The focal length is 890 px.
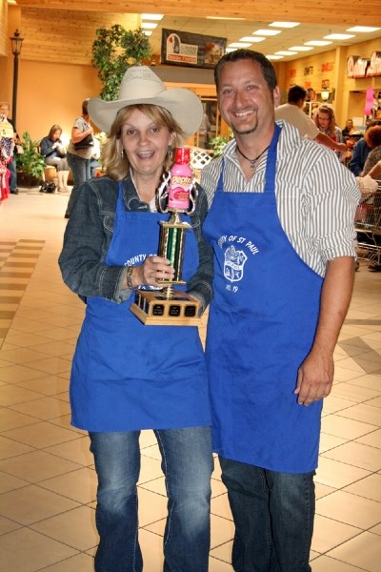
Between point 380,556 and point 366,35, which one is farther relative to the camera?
point 366,35

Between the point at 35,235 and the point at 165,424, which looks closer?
the point at 165,424

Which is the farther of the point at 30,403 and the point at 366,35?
the point at 366,35

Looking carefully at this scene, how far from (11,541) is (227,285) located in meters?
1.26

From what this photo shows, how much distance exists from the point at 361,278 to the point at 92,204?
24.1ft

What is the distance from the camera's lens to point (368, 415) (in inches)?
182

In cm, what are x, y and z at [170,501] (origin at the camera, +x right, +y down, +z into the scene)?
(-5, 56, 231)

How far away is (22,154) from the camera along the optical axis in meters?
18.2

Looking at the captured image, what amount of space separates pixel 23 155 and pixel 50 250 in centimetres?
880

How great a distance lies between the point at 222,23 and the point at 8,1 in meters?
5.17

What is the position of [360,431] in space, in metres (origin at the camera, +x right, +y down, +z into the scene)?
(0.84, 0.71, 4.36)

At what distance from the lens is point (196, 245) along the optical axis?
2.40m

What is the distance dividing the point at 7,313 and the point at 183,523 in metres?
4.61

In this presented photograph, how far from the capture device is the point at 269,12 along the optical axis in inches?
564

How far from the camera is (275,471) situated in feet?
7.97

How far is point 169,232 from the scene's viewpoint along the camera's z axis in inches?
86.5

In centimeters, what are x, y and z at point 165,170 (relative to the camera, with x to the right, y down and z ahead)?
(-7, -31, 241)

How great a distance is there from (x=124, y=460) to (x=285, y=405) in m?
0.46

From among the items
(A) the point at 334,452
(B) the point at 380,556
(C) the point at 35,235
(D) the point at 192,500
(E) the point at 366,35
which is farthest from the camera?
(E) the point at 366,35

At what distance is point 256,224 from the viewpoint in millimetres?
2363

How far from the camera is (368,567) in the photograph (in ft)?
9.61

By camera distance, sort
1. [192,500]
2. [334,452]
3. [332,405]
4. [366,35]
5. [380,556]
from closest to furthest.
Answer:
[192,500], [380,556], [334,452], [332,405], [366,35]

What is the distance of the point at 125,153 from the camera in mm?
2396
